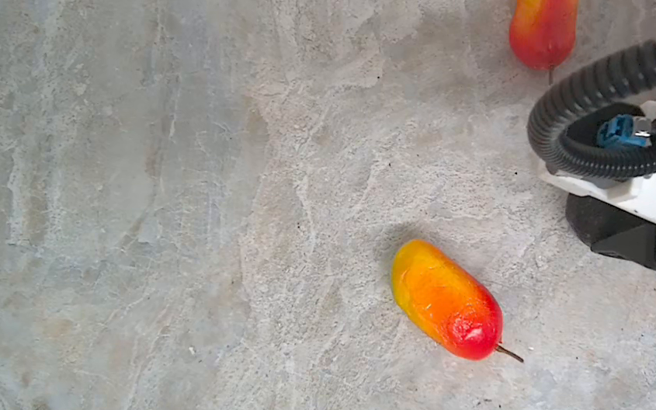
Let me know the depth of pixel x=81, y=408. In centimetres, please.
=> Approximately 39 cm
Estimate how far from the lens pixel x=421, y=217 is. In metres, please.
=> Approximately 0.36 m
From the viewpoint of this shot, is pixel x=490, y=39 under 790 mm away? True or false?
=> True
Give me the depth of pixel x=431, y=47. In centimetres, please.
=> Approximately 38 cm
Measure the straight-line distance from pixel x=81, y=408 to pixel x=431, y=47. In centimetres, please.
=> Approximately 33 cm
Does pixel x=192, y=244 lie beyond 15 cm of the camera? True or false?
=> True
